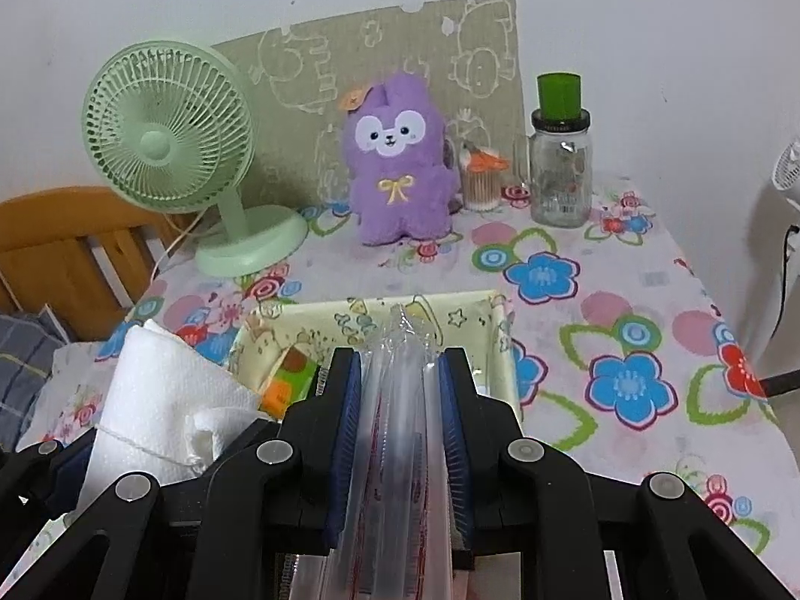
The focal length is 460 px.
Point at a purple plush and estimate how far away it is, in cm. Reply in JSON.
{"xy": [403, 188], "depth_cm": 56.3}
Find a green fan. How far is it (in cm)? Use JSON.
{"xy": [169, 133], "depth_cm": 44.1}
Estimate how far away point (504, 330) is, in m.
0.292
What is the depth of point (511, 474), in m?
0.073
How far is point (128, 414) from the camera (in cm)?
9.6
